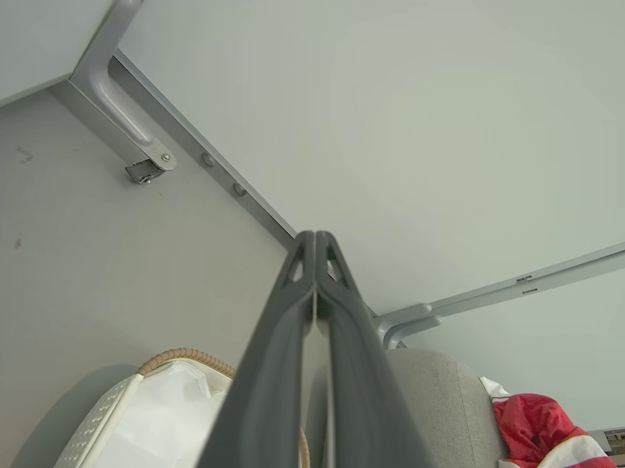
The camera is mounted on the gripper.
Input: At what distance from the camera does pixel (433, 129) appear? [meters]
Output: 0.586
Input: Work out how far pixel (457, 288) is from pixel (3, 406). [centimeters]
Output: 90.5
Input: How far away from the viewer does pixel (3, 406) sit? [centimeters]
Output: 34.0
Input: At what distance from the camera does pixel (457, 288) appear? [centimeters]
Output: 85.5
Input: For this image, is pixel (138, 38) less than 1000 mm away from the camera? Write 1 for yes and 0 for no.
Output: 1
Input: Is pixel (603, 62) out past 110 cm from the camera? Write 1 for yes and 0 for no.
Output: 0
